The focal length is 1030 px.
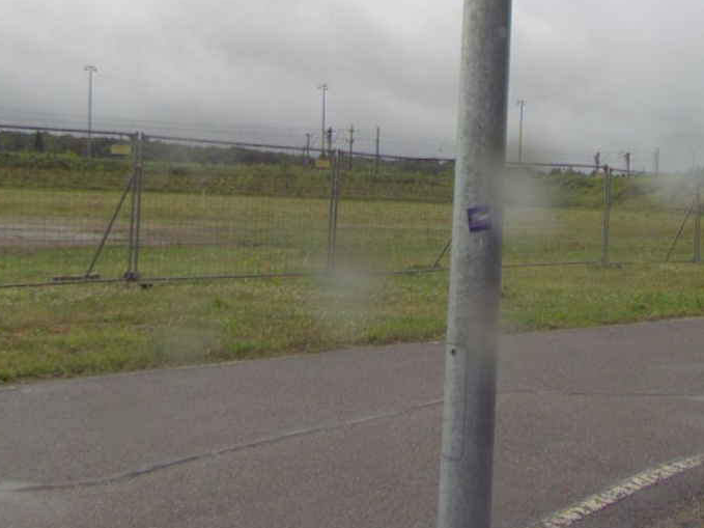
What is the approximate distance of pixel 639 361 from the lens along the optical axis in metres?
8.92

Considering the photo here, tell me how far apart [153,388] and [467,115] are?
411 centimetres

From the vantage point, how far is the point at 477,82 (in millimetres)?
3163

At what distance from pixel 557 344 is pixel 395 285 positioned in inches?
188

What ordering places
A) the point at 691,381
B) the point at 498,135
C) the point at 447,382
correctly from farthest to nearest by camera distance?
the point at 691,381 → the point at 447,382 → the point at 498,135

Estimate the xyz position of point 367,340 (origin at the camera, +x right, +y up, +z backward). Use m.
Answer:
(0.14, -0.64, -9.00)

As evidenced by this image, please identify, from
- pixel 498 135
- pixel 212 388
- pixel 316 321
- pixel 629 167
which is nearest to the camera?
pixel 498 135

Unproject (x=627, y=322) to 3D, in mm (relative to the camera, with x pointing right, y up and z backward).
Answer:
(3038, -613, -11266)

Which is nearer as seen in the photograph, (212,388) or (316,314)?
(212,388)

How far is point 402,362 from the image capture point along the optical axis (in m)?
8.04

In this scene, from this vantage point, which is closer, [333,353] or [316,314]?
[333,353]

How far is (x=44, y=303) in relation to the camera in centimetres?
1077

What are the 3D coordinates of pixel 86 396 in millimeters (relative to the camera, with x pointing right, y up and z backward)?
(-1629, -781, -6394)

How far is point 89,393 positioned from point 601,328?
19.1 feet

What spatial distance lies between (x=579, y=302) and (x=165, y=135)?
570 centimetres

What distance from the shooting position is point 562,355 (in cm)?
892

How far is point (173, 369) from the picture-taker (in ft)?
24.1

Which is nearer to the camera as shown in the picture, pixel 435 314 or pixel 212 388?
pixel 212 388

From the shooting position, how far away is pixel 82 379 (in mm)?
7023

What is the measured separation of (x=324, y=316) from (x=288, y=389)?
11.0ft

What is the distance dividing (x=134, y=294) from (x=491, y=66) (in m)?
9.43

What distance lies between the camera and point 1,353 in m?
7.51

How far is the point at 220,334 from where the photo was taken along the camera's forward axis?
8.68 m
